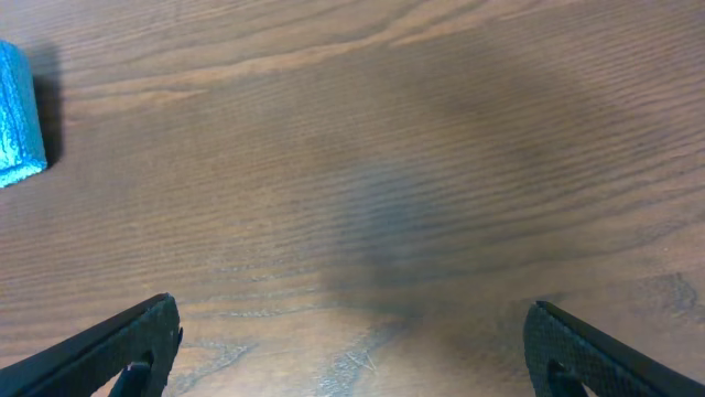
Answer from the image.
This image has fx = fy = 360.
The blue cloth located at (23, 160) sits 0.275 m from the gripper's fingertips.
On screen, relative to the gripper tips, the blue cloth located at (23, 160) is higher.
